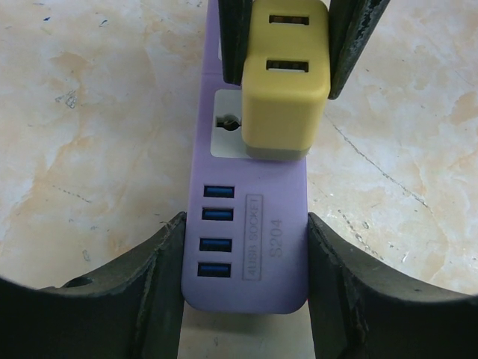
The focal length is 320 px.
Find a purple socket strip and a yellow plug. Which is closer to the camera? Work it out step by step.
Purple socket strip: pixel (244, 272), depth ≈ 12.2 cm
Yellow plug: pixel (286, 80), depth ≈ 9.2 cm
Comparison: 9.2 < 12.2
Closer: yellow plug
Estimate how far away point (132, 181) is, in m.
0.17
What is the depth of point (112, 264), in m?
0.09
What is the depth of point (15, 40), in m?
0.19
